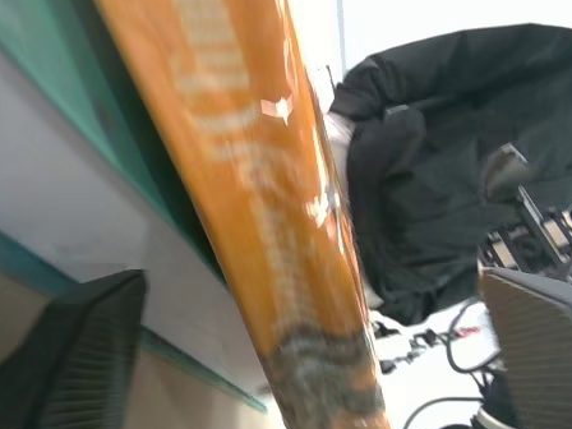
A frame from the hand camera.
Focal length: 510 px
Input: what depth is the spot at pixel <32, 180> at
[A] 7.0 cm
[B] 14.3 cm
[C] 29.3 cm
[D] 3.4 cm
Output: A
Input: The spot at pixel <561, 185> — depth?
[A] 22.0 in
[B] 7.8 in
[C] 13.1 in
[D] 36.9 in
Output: D
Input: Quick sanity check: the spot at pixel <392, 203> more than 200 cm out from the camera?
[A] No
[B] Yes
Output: A
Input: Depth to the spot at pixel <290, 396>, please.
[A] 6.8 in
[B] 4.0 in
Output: B
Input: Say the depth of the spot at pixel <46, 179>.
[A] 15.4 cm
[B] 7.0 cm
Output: B
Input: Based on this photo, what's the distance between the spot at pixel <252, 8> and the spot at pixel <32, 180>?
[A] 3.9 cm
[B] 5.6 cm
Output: A
